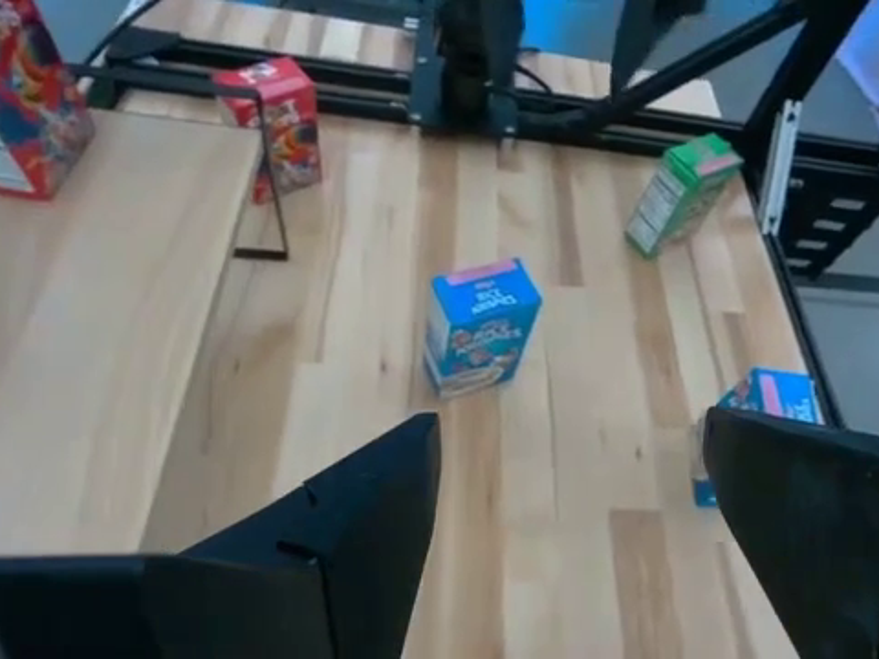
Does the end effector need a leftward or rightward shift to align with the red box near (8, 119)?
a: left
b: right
a

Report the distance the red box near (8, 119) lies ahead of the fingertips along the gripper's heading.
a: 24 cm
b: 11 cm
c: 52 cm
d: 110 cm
a

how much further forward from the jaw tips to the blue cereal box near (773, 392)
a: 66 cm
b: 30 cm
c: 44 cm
b

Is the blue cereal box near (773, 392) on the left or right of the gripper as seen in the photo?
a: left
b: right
b

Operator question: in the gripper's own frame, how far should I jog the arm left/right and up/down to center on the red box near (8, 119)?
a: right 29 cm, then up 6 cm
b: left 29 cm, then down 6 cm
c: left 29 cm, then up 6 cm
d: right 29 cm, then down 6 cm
c

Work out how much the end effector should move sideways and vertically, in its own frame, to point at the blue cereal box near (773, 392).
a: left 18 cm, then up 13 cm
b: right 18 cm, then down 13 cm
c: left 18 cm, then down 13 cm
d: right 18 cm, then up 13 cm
b

